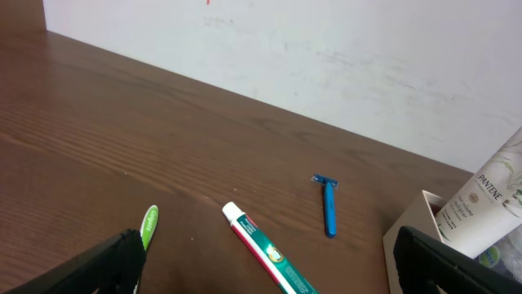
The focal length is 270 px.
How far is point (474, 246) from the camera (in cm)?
24.5
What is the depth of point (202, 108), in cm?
50.8
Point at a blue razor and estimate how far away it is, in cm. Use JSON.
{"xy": [327, 182], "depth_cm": 40.6}
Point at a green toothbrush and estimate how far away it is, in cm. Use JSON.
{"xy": [149, 223], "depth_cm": 26.2}
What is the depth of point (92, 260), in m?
0.07
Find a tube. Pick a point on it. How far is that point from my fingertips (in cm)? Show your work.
Where the fingertips would meet: at (260, 241), depth ≈ 9.5 cm
Tube: at (285, 274), depth ≈ 25.4 cm
Ahead = object depth − fingertip depth = 25.4 − 9.5 = 15.9 cm
Right of the fingertips ≈ 2.3 cm
Down from the fingertips ≈ 8.8 cm
Distance = √(ahead² + right² + down²) = √(15.9² + 2.3² + 8.8²) = 18.3 cm
